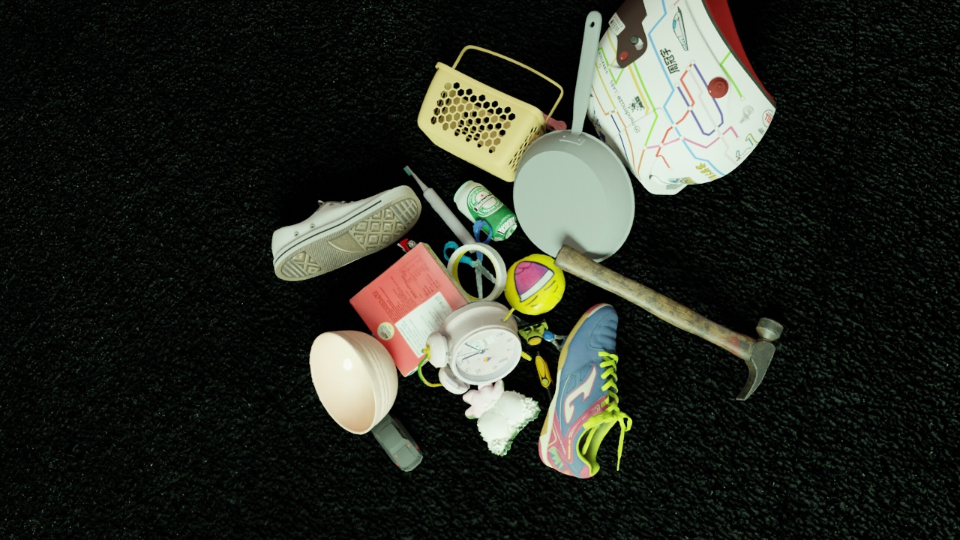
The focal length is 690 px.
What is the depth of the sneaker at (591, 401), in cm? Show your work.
Edges: (612, 306), (571, 476)
Real size across the line of sight: about 24.2 cm
Size in pixels = sqrt((612 - 571)^2 + (476 - 306)^2) = 175 px
Depth = focal length * real size / size in pixels = 690 * 24.2 / 175 = 95.4 cm
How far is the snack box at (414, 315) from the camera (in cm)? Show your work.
Edges: (376, 339), (451, 278)
Real size across the line of sight: about 14.2 cm
Size in pixels = sqrt((451 - 376)^2 + (339 - 278)^2) = 97 px
Depth = focal length * real size / size in pixels = 690 * 14.2 / 97 = 101.0 cm
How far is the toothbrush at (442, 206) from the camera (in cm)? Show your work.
Edges: (405, 166), (471, 243)
Real size across the line of sight: about 16.2 cm
Size in pixels = sqrt((471 - 405)^2 + (243 - 166)^2) = 101 px
Depth = focal length * real size / size in pixels = 690 * 16.2 / 101 = 110.7 cm
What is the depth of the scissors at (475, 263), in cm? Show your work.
Edges: (474, 223), (500, 294)
Real size across the line of sight: about 11.5 cm
Size in pixels = sqrt((500 - 474)^2 + (294 - 223)^2) = 76 px
Depth = focal length * real size / size in pixels = 690 * 11.5 / 76 = 104.4 cm
